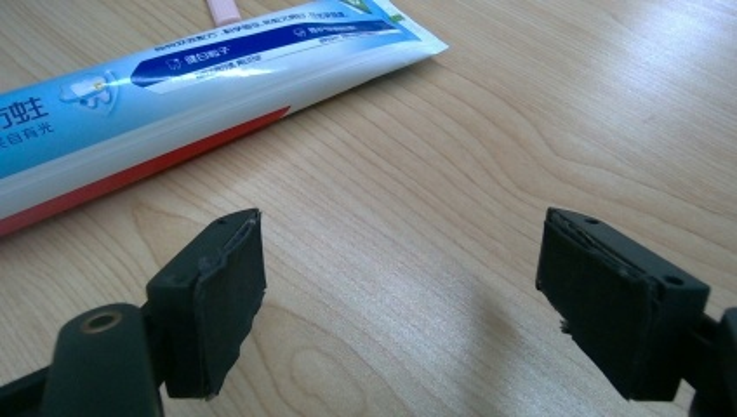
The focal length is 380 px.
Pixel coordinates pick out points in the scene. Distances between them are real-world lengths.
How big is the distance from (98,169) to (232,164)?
0.139ft

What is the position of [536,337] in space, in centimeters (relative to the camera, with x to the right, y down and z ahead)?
(5.2, 4.0, 11.5)

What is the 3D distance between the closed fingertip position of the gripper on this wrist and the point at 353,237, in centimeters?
2.3

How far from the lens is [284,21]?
148mm

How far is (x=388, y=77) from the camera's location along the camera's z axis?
170mm

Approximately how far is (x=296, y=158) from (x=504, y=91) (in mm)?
98

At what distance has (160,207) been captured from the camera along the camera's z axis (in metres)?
0.133

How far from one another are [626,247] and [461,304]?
0.057 meters

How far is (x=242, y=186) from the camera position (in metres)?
0.139

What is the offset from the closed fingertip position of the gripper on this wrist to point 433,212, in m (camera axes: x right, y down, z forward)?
(0.015, -0.005, 0.024)

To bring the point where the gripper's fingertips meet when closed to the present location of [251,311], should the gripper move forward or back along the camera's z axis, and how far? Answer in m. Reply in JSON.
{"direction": "back", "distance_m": 0.028}

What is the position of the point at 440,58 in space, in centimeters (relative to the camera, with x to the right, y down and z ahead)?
(3.4, -7.1, 17.8)

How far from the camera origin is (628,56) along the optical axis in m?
0.184

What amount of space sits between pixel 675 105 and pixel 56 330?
251 millimetres

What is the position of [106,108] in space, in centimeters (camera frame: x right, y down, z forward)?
(-8.0, -3.0, 11.4)

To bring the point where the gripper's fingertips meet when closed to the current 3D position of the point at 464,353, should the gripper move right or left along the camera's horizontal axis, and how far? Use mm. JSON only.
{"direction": "right", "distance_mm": 20}

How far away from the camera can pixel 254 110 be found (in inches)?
5.36

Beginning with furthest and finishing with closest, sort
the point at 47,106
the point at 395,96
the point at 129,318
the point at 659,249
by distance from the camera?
the point at 395,96, the point at 659,249, the point at 47,106, the point at 129,318

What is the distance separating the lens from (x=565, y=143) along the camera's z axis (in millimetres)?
155

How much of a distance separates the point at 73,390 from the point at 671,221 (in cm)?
17.5

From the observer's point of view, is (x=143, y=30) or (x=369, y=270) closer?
(x=369, y=270)

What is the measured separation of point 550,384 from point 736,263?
8.4 centimetres

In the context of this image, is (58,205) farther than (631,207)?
No

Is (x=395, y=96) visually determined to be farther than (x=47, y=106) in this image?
Yes

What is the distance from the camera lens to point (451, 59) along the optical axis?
17.8cm

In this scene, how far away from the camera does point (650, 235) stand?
13.5 centimetres

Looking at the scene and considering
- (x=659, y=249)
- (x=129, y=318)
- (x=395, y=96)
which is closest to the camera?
(x=129, y=318)
